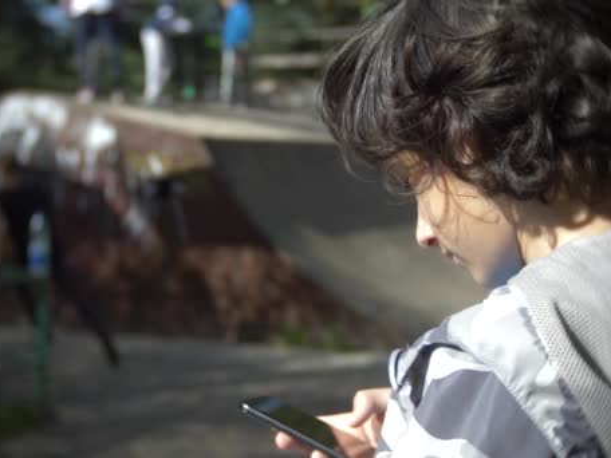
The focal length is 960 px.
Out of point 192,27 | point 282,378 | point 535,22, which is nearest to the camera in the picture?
point 535,22

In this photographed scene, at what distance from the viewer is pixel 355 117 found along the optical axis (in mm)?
1292

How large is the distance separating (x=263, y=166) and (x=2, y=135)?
218 cm

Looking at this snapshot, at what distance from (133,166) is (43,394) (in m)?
1.90

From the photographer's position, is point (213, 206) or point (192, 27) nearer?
point (213, 206)

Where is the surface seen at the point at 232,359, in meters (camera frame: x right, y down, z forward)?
(-0.44, 0.78, 5.76)

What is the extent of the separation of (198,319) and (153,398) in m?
1.27

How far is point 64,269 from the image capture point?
602 cm

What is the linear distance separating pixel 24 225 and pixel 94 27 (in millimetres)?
1743

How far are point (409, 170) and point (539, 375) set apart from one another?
1.28 feet

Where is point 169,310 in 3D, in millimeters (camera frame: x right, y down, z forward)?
(-892, 532, 6299)

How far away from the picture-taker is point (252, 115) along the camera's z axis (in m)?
6.57

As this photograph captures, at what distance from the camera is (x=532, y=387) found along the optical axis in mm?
993

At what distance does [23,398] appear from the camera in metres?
4.95

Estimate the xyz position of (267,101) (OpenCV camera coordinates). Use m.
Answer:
(-0.34, -1.12, 8.45)

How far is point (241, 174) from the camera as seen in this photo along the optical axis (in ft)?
18.4

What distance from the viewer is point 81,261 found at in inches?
257

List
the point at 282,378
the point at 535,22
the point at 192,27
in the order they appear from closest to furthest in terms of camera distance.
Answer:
the point at 535,22
the point at 282,378
the point at 192,27

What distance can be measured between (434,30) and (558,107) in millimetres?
178

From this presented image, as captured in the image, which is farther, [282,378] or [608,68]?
[282,378]

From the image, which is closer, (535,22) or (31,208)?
(535,22)

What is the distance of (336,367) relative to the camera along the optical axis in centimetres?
544

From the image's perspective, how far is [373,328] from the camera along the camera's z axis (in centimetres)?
571
